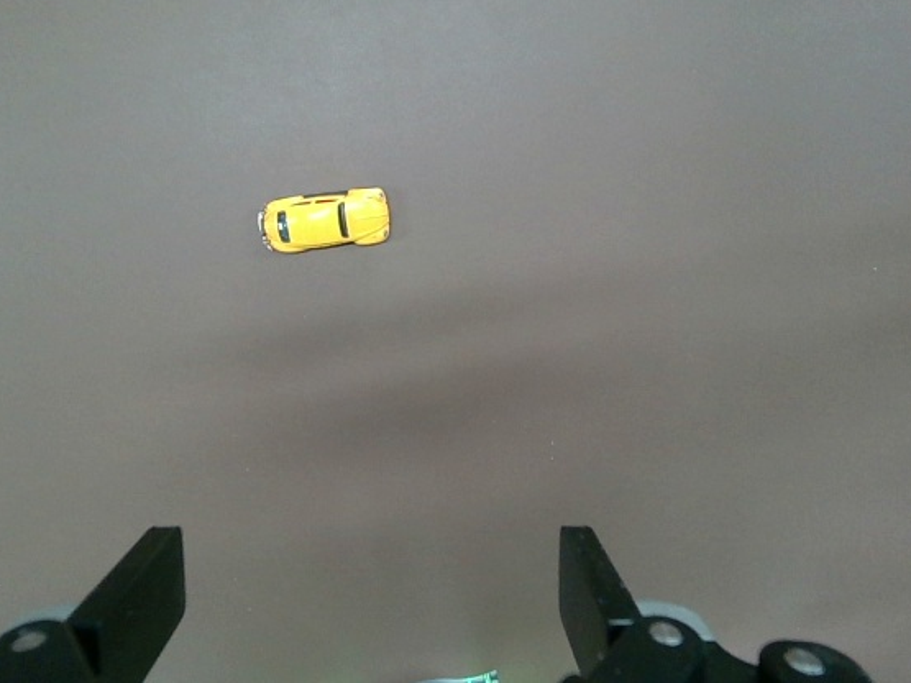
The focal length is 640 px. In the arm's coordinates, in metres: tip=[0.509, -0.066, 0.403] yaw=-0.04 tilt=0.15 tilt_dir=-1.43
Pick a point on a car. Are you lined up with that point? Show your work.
Car: at (325, 220)
Going straight down, the gripper lands at: (389, 257)
Error right in the picture ≈ -0.052 m
Error up in the picture ≈ 0.038 m
Picture right, in the arm's axes = (cos(yaw), sin(yaw)) = (cos(-0.04), sin(-0.04)) = (0.999, -0.040)
Picture up, in the arm's axes = (-sin(yaw), cos(yaw)) = (0.040, 0.999)
Move = error right × picture right + error up × picture up = -0.052 × (0.999, -0.040) + 0.038 × (0.040, 0.999) = (-0.050, 0.040) m
New position = tip + move = (0.509, -0.066) + (-0.050, 0.040) = (0.459, -0.026) m
Length of the move = √((-0.050)² + 0.040²) = 0.064 m
Lined up (within 0.02 m)? 0.064 ≥ 0.02, so no
